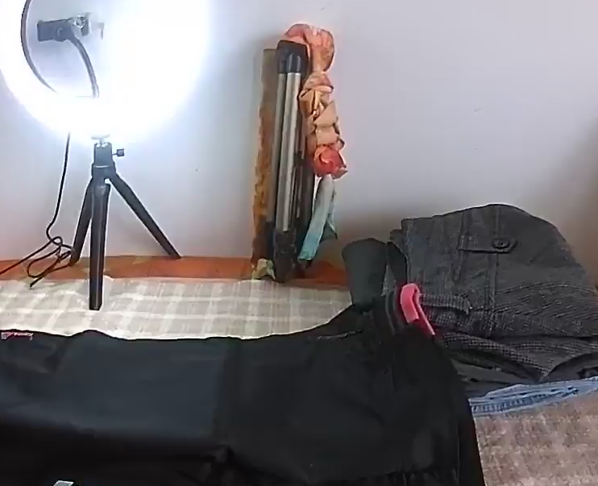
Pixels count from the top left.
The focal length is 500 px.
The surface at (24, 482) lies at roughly 0.304 m from the camera.
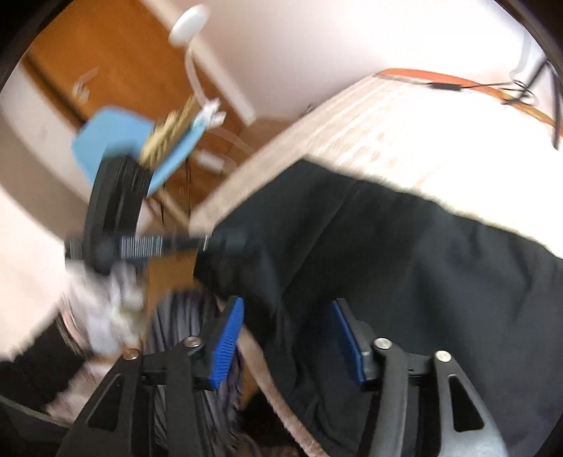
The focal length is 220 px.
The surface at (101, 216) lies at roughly 0.115 m from the camera.
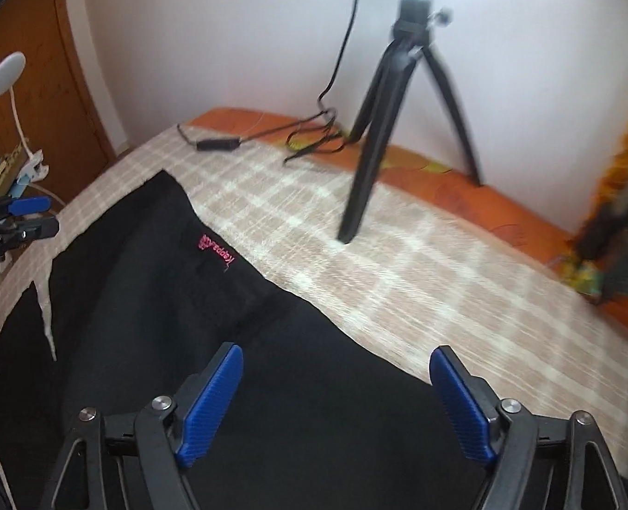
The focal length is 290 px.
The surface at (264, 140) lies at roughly 0.351 m from the camera.
